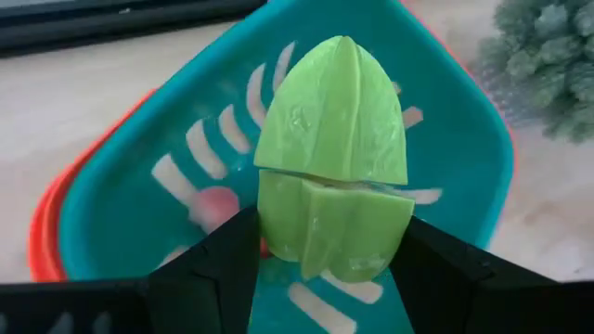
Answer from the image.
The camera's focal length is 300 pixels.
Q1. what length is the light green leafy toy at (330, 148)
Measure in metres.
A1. Best guess, 0.075 m.

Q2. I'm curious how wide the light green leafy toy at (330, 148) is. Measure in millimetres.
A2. About 45 mm, judging by the image.

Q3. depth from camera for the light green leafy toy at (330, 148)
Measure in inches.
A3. 3.4 in or so.

